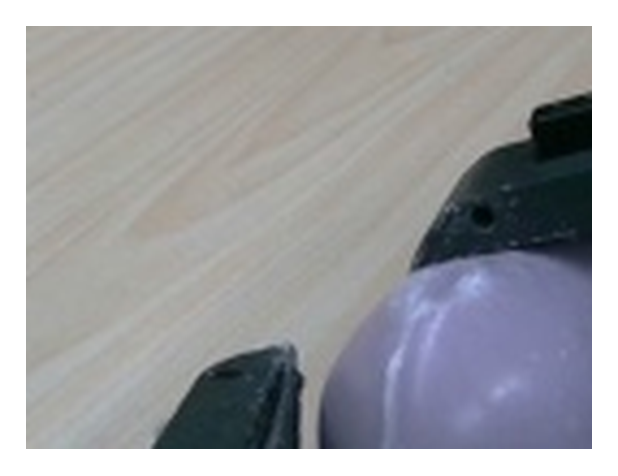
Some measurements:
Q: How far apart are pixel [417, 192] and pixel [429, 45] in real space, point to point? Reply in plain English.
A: Approximately 99 millimetres.
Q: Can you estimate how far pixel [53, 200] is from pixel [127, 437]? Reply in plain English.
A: Straight line: 92 millimetres.
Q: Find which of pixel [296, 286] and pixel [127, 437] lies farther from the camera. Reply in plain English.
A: It would be pixel [296, 286].
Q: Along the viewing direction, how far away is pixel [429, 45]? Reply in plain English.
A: Somewhere near 408 millimetres.
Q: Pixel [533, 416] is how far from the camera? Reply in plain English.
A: It's roughly 90 millimetres from the lens.
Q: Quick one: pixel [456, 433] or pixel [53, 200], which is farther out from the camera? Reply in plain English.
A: Pixel [53, 200] is further away.
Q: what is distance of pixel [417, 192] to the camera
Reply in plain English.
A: Roughly 335 millimetres from the viewpoint.
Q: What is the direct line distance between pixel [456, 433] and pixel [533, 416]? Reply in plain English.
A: Roughly 8 millimetres.
